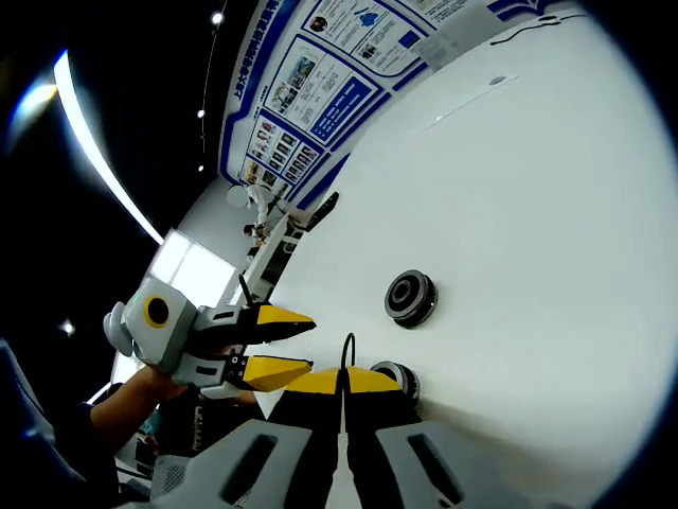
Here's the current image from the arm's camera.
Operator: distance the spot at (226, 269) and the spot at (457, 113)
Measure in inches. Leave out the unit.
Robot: 166.2
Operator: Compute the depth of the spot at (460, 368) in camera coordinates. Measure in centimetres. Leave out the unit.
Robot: 11.2
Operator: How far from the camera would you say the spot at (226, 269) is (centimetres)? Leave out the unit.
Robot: 376.2
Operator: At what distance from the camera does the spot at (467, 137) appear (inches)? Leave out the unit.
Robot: 9.1
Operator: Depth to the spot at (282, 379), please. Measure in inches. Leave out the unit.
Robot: 5.4
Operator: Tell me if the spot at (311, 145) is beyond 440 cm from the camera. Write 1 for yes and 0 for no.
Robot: 0
